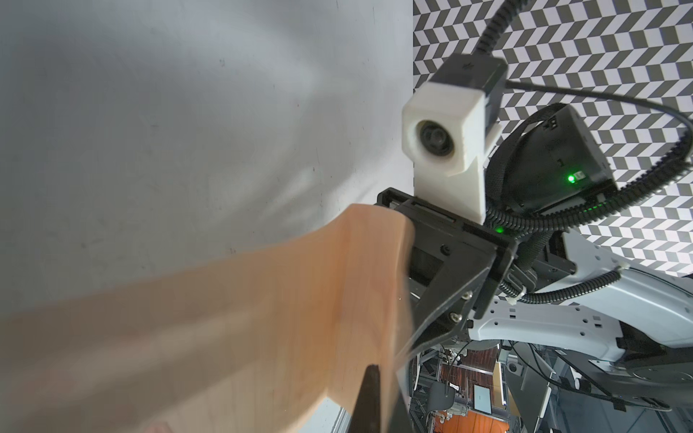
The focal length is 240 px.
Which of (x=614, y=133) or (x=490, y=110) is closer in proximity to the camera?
(x=490, y=110)

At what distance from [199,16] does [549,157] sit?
205 mm

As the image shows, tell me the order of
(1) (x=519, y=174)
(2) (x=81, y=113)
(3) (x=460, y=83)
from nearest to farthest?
(2) (x=81, y=113), (3) (x=460, y=83), (1) (x=519, y=174)

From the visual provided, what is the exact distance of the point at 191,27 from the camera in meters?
0.111

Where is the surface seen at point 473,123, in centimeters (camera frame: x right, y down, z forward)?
(5.4, -4.2, 11.1)

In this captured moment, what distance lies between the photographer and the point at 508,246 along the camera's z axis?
0.476 ft

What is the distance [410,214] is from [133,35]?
152 mm

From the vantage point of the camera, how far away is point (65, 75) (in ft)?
0.254

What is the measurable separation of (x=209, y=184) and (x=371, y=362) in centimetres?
12.4

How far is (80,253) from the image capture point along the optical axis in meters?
0.085

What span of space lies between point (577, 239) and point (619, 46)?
1.397 feet

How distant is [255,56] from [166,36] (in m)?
0.053

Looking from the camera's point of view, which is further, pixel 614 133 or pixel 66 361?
pixel 614 133

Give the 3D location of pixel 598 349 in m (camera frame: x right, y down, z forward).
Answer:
(0.321, 0.159, 0.317)

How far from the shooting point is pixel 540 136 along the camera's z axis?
15.5 centimetres

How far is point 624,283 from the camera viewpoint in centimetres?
24.7

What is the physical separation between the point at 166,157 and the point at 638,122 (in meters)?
0.710

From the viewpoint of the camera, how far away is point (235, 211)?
0.479 ft

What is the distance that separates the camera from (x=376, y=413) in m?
0.064

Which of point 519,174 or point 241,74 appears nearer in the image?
point 241,74

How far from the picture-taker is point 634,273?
0.809 feet

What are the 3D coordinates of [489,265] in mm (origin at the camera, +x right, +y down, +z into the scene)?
(76, 23, 135)

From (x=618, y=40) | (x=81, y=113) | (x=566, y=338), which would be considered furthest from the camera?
(x=618, y=40)
